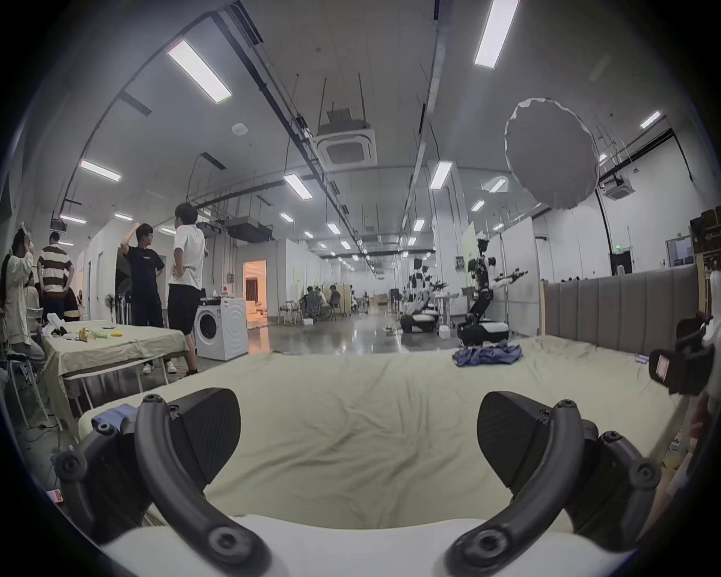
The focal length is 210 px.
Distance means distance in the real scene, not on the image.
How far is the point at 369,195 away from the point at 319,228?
2.55 meters

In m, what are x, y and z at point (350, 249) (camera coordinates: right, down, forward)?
(-0.436, -1.648, 8.751)

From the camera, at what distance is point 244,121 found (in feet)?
12.36

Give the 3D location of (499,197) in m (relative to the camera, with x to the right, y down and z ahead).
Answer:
(6.114, -4.079, 7.533)

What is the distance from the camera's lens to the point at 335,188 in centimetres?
784.7

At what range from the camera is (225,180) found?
6106 millimetres

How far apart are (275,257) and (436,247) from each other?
5728 millimetres

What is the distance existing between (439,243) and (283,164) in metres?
5.65

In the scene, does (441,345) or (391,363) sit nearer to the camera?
(391,363)

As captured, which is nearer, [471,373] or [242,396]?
[242,396]

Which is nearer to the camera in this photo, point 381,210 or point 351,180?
point 351,180

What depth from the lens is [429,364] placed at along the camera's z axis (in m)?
0.93

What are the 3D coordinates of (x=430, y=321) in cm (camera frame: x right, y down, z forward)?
(143.0, 65.0, 419.1)

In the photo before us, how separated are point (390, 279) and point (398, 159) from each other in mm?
4537

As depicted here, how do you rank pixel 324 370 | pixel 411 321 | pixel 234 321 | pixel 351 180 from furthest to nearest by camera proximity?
pixel 351 180, pixel 411 321, pixel 234 321, pixel 324 370

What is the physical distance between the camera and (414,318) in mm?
4244

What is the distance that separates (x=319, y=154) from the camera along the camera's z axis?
10.578ft

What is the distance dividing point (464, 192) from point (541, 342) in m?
8.55

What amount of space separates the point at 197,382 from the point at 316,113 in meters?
5.87

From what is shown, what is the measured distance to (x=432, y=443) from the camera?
0.36 meters

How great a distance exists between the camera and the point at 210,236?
265.75 inches

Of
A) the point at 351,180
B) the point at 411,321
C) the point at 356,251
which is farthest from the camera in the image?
the point at 356,251

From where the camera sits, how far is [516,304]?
2.93 meters
